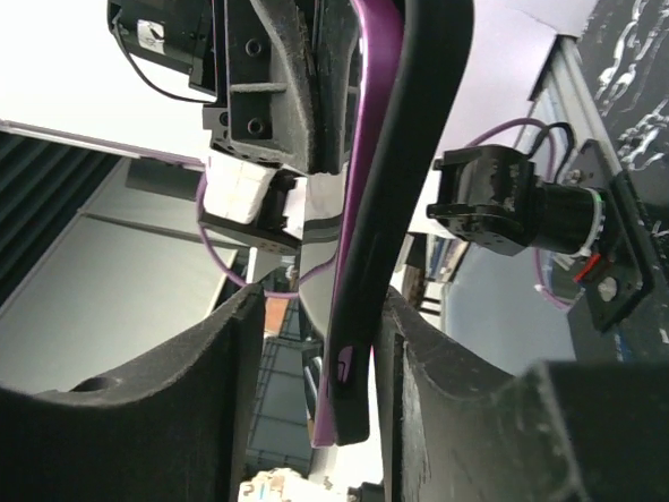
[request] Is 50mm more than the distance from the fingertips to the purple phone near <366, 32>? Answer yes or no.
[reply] no
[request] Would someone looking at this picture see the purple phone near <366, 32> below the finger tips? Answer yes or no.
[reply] no
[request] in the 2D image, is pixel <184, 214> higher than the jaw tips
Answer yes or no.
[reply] yes
